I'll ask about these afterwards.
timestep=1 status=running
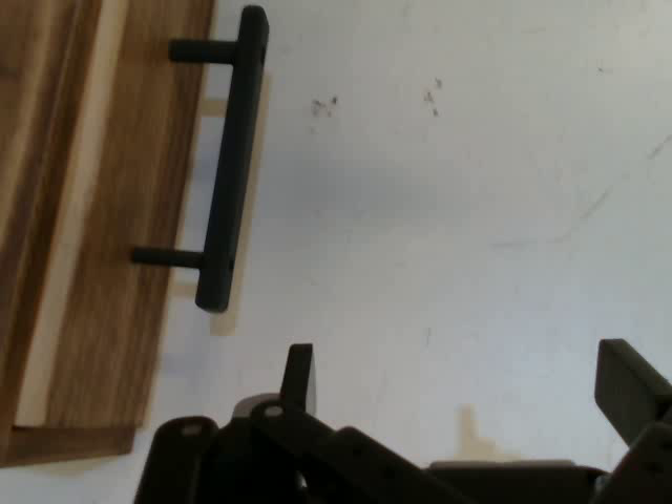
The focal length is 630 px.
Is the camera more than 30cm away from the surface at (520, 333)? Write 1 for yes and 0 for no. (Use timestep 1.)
1
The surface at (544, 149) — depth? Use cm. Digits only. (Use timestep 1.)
40.1
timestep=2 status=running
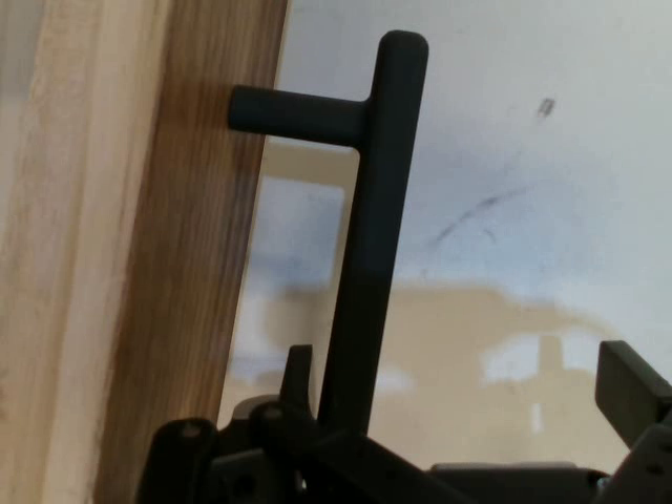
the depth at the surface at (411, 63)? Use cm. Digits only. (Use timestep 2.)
16.4
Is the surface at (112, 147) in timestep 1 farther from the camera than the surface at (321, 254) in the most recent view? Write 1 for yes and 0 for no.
1
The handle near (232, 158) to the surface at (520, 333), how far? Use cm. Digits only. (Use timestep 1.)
19.6
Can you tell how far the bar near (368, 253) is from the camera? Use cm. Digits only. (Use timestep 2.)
16.5
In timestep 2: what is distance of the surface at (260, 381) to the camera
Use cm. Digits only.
25.1
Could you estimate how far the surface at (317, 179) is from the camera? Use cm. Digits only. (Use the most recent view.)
25.4
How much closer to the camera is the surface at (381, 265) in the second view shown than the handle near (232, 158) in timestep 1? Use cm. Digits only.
18.9
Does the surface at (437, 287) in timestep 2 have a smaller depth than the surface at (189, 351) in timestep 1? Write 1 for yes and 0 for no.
1
